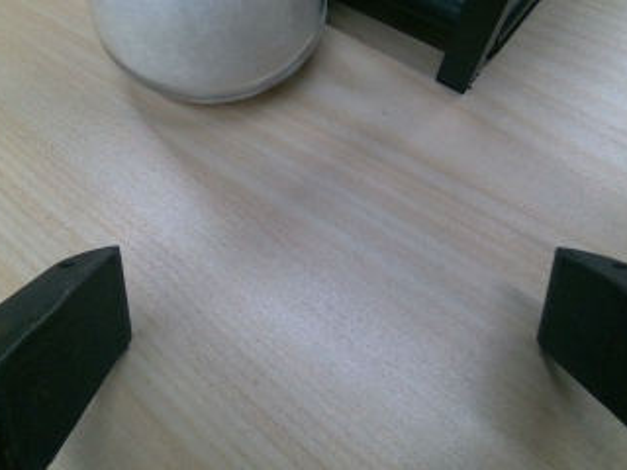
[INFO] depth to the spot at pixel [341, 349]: 130 millimetres
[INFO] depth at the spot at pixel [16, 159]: 156 millimetres
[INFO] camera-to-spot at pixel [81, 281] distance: 77 millimetres
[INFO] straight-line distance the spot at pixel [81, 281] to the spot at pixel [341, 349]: 79 millimetres
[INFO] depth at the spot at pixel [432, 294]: 139 millimetres
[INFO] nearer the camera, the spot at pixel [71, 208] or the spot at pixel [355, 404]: the spot at pixel [355, 404]
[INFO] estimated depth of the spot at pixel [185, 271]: 139 millimetres
